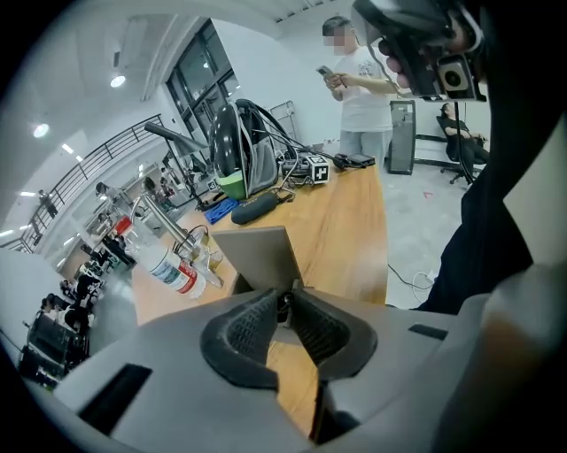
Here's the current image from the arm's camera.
Q1. Need depth of the spot at pixel (x=232, y=270) from the camera. (in mm) A rough figure will do.
A1. About 288 mm.

Q2. Depth comparison between the spot at pixel (x=195, y=257) and the spot at pixel (x=353, y=290): which is farther?
A2. The spot at pixel (x=195, y=257).

Q3. What's the depth of the spot at pixel (x=274, y=107) in this frame in mm? A rough figure will do.
A3. About 2203 mm.

Q4. Is the spot at pixel (x=337, y=257) set back farther from the camera than the spot at pixel (x=342, y=287)? Write 1 for yes and 0 for no.
A4. 1

Q5. How far away does the spot at pixel (x=164, y=264) sit from the point where this was shot in mm? A rough figure will do.
A5. About 195 mm.

